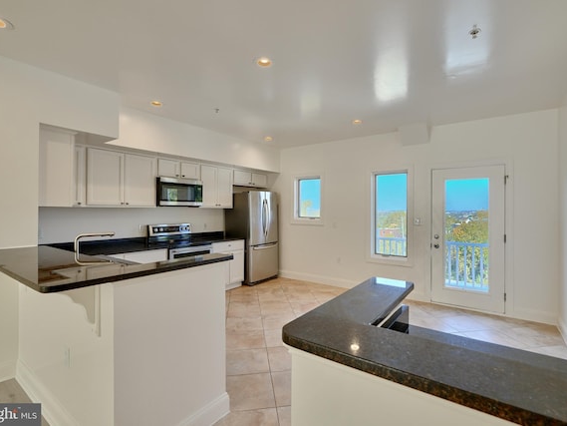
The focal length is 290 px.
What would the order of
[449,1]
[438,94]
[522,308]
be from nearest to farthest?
1. [449,1]
2. [438,94]
3. [522,308]

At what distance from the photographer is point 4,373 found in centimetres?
244

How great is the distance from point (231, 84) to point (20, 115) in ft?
5.79

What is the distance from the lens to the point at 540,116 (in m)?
3.40

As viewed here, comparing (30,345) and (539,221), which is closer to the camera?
(30,345)

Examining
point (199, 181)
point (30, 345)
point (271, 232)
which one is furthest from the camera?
point (271, 232)

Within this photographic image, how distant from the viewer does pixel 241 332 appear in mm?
3259

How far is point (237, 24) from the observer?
1.93 m

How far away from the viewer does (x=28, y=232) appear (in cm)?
252

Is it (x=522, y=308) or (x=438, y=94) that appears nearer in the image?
(x=438, y=94)

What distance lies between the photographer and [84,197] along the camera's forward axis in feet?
11.0

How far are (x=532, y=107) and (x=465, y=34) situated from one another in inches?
81.7

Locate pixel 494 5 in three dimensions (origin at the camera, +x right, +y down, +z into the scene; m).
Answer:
(1.25, -1.23, 1.69)

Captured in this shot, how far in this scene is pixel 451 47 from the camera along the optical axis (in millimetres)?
2130

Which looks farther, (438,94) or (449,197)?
(449,197)

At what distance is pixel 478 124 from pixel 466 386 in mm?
4116

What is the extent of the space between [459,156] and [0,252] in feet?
16.2

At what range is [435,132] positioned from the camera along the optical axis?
13.4 feet

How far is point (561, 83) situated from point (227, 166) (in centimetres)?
427

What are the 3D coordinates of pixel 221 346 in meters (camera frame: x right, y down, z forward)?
(-0.42, 0.90, 1.98)

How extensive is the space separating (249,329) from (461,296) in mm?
2902

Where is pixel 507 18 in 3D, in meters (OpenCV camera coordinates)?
(1.41, -1.22, 1.80)

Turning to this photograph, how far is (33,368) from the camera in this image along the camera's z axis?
227 centimetres
